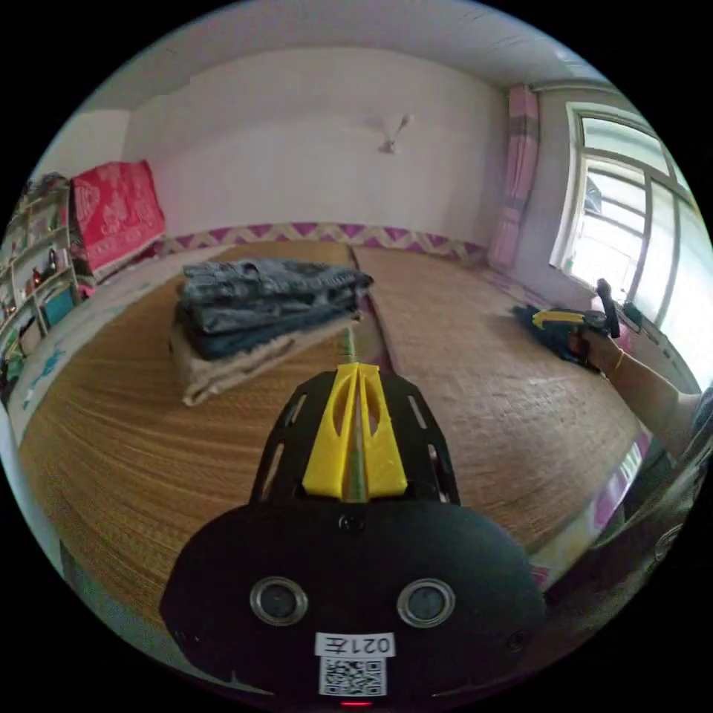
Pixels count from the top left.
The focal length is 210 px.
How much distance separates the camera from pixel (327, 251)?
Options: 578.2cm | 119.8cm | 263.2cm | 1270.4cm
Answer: 119.8cm
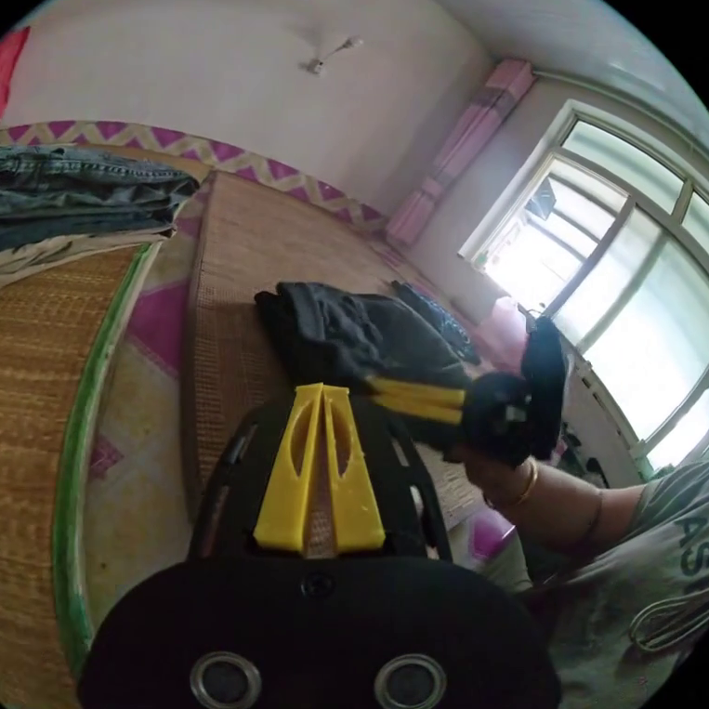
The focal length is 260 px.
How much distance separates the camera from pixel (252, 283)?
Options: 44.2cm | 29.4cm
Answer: 44.2cm
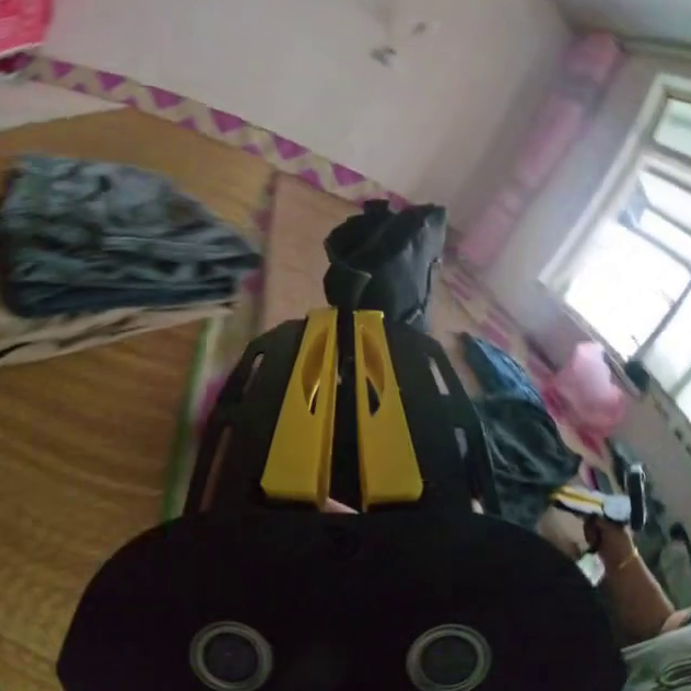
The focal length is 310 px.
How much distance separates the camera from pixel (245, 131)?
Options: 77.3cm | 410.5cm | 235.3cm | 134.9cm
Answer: 134.9cm
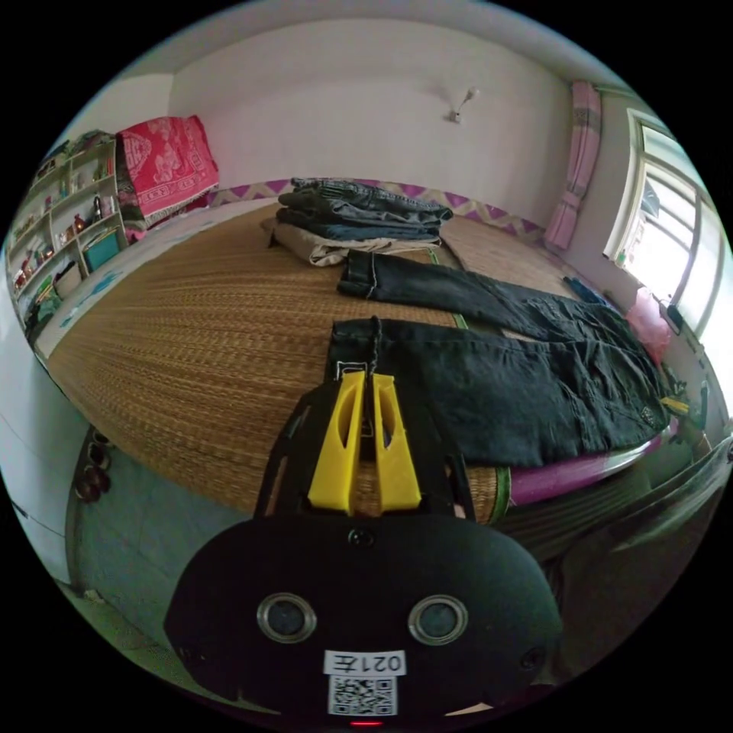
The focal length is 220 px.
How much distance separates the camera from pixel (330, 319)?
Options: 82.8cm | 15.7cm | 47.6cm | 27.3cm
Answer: 27.3cm
